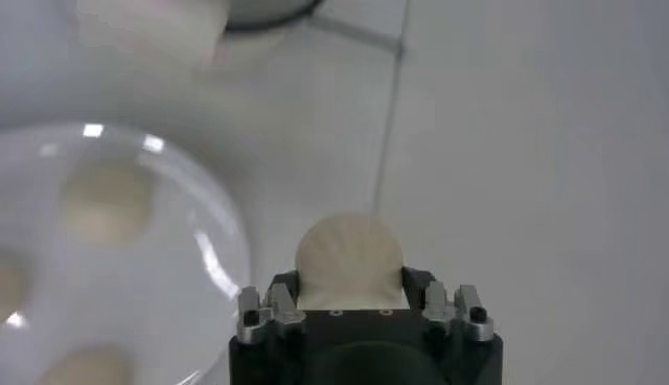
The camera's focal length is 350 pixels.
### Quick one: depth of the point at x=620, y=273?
Approximately 85.4cm.

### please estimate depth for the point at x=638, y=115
Approximately 90.2cm.

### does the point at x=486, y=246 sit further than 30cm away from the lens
Yes.

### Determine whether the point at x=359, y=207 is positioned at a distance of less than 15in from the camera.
No.

